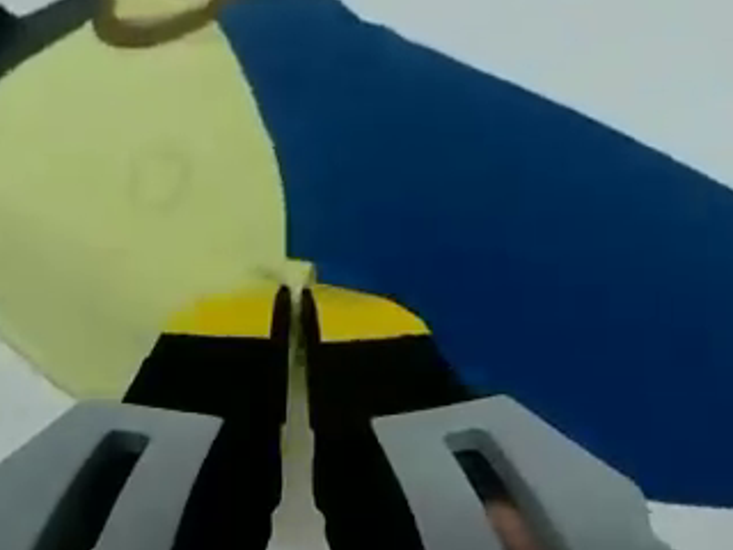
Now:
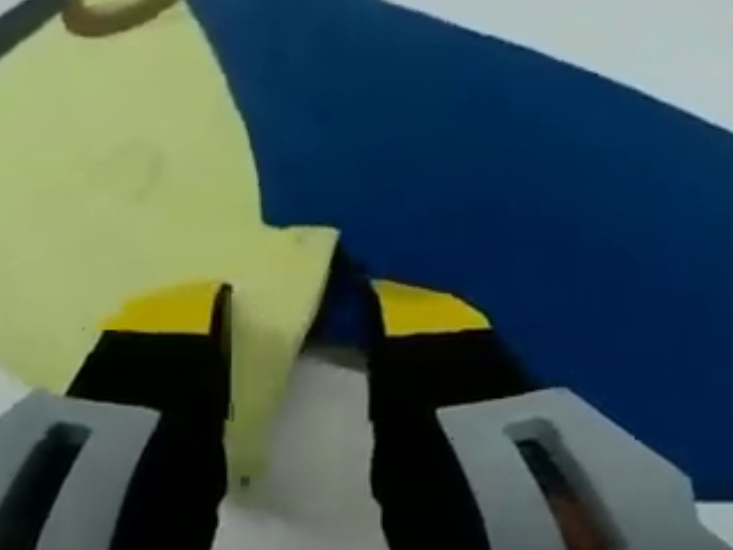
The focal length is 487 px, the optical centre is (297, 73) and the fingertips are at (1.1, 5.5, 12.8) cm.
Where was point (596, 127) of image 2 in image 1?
[591, 169]
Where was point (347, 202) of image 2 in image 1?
[365, 227]
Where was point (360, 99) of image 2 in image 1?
[381, 131]
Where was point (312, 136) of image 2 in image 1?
[337, 165]
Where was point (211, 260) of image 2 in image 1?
[236, 273]
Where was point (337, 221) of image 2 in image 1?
[338, 250]
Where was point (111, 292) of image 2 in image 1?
[143, 294]
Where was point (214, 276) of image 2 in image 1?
[266, 282]
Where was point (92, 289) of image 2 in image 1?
[118, 291]
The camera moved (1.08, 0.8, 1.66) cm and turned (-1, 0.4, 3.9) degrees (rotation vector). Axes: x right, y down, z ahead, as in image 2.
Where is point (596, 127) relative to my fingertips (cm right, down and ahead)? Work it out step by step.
Match in image 1: (591, 169)
Lens distortion: too large to triangulate
Depth ~ 13.6 cm
Right of the camera ~ 9.7 cm
Down from the camera ~ 1.8 cm
Offset = (right, down, depth) - fingertips = (9.7, 1.8, 13.6) - (1.1, 5.5, 12.8) = (8.6, -3.7, 0.8) cm
Between the fingers? no
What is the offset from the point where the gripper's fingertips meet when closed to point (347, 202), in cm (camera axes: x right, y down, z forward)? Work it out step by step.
Match in image 1: (365, 227)
Lens distortion: too large to triangulate
Depth ~ 15.3 cm
Right of the camera ~ 1.6 cm
Down from the camera ~ 4.2 cm
Offset = (right, down, depth) - fingertips = (1.6, 4.2, 15.3) - (1.1, 5.5, 12.8) = (0.5, -1.3, 2.5) cm
Between the fingers? no
